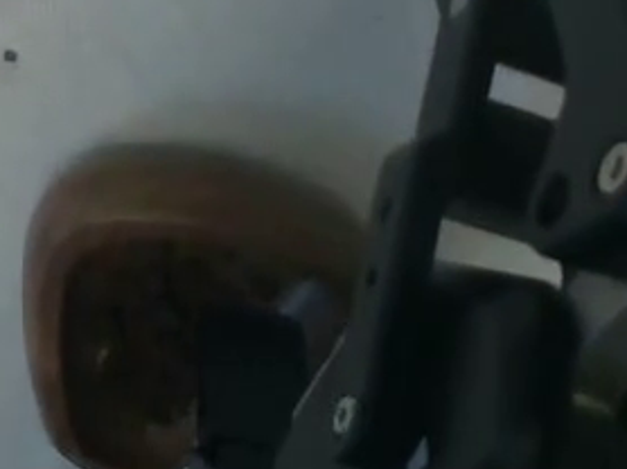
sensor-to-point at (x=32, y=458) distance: 34.4 centimetres
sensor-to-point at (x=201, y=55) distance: 26.9 centimetres
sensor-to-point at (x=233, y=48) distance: 26.8 centimetres
